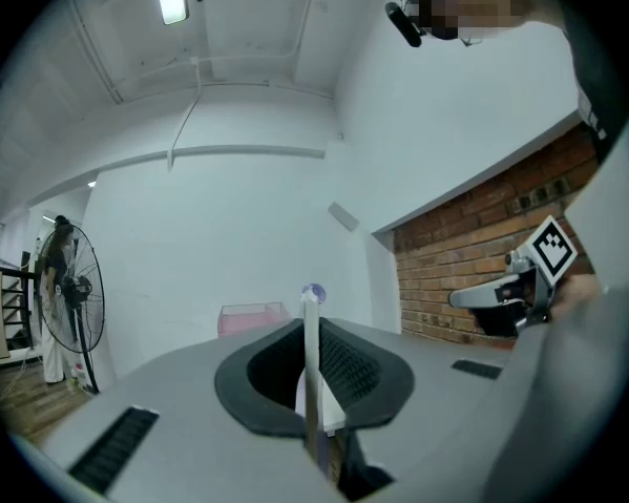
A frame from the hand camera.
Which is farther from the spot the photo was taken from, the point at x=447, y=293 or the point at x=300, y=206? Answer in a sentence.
The point at x=300, y=206 is further.
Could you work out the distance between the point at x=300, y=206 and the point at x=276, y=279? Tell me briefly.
Just about 512 mm.
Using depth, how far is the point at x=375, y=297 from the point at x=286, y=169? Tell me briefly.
Roughly 1063 mm.
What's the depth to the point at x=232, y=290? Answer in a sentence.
I'd estimate 844 mm.
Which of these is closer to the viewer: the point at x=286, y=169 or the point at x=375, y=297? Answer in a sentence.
The closer one is the point at x=375, y=297.
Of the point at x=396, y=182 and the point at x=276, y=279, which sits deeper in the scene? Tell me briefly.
Looks like the point at x=276, y=279.
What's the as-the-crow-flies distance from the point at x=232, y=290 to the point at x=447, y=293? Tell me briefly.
Somewhere around 1101 mm.
